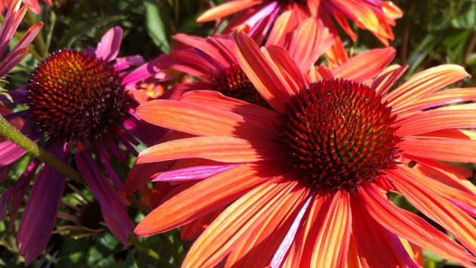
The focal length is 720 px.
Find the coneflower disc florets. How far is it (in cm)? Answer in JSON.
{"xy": [338, 134], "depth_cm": 19.1}
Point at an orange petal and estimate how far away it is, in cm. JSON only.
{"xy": [327, 265], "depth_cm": 17.4}
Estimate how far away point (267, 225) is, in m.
0.182
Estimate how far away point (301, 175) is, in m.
0.192
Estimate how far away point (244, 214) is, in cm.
18.2
